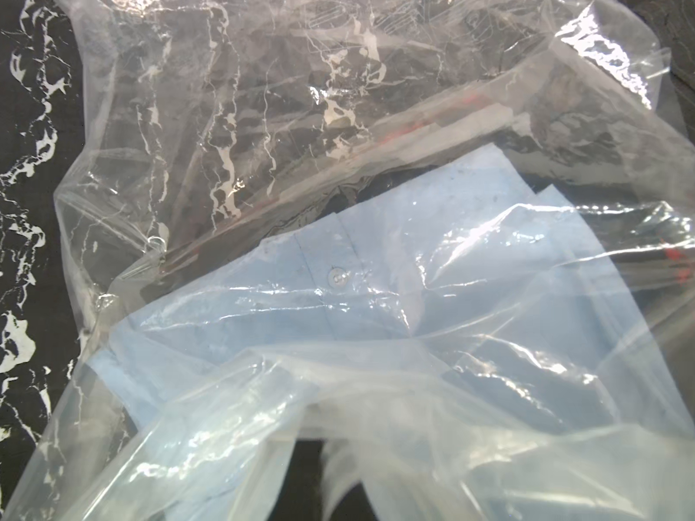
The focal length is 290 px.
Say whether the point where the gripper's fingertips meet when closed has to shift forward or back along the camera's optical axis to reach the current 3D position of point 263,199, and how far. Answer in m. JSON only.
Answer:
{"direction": "forward", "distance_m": 0.138}

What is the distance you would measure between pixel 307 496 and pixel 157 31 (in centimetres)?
33.4

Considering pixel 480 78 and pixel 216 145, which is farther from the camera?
pixel 480 78

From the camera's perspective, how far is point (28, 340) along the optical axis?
20.2 cm

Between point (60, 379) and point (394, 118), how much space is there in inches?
12.83

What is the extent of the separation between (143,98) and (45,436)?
10.10 inches

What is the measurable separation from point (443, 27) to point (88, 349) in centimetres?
38.9

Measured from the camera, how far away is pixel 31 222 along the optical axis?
21.0cm

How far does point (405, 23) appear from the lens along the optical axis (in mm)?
264

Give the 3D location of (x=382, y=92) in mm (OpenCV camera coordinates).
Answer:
(29, -136, 253)

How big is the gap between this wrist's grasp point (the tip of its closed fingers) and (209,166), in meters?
0.210

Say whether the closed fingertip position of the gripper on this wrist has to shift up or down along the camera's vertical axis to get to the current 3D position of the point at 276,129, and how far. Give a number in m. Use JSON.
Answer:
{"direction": "up", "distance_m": 0.152}

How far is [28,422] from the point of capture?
0.196 m

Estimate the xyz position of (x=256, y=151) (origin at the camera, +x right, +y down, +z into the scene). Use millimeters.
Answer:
(-77, -85, 236)

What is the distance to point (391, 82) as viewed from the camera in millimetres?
255

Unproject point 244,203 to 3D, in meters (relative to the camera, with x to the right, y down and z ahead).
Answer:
(-0.085, -0.044, 0.231)

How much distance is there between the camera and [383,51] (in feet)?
0.847

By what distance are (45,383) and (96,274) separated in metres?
0.082

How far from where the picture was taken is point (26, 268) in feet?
0.678

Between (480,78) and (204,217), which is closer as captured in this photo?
(204,217)

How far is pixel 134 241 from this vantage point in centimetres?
21.8

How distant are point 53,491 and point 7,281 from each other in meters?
0.150

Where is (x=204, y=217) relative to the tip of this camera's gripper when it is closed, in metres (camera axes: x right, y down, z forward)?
(-0.107, -0.081, 0.130)

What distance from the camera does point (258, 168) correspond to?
0.771 ft
